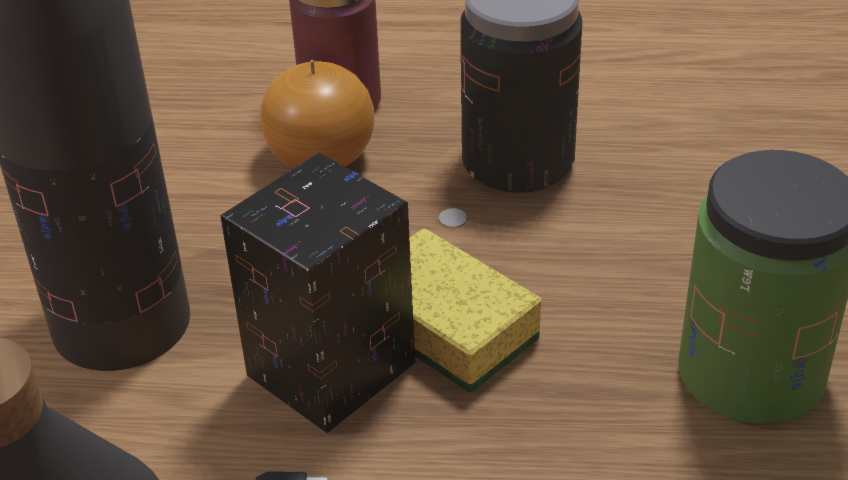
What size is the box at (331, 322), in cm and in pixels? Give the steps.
Actual span ≈ 15.1 cm
Endpoints: (306, 161), (347, 416)
Span in pixels = √((347 − 306)² + (416 − 161)²) = 258 px
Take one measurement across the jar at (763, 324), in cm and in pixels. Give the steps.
Actual span ≈ 15.6 cm
Endpoints: (750, 422), (787, 151)
Span in pixels = √((787 − 750)² + (422 − 151)²) = 274 px
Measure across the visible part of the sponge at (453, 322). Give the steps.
Actual span ≈ 7.1 cm
Endpoints: (428, 364), (487, 266)
Span in pixels = √((487 − 428)² + (364 − 266)²) = 114 px
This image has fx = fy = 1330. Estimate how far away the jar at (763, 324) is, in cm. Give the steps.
Distance = focal length × actual span ÷ span in pixels = 1330 × 15.6 ÷ 274 = 75.7 cm
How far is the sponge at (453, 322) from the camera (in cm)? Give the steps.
Distance = focal length × actual span ÷ span in pixels = 1330 × 7.1 ÷ 114 = 82.8 cm
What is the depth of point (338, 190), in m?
0.736
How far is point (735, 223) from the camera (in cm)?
68.6
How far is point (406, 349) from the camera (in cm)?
79.4
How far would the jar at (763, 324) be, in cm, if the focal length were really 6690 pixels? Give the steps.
Distance = focal length × actual span ÷ span in pixels = 6690 × 15.6 ÷ 274 = 380.9 cm
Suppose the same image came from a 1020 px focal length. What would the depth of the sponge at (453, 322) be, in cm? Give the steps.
Distance = focal length × actual span ÷ span in pixels = 1020 × 7.1 ÷ 114 = 63.5 cm
